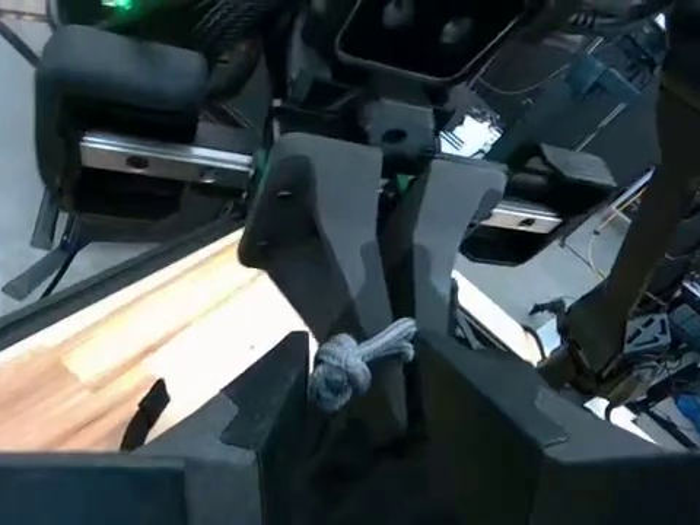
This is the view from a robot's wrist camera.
**Question:** I'd like to know the distance between pixel (x=177, y=473) and the knot at (x=352, y=365). Measure in cm. Number only.
**Answer:** 6.7

**Question:** I'd like to know the distance between pixel (x=675, y=359) and pixel (x=341, y=191). Measure in cm. Number only.
**Answer:** 287.8

**Question:** I'd like to know the distance between pixel (x=162, y=439) and pixel (x=355, y=140). Measure in cm. Number only.
**Answer:** 11.3

**Question:** I'd like to know the distance between pixel (x=530, y=279) and pixel (x=630, y=245). Measure in cm. Number only.
**Answer:** 318.2

**Question:** The knot at (x=352, y=365) — depth in cm? Number only.
**Answer:** 9.8

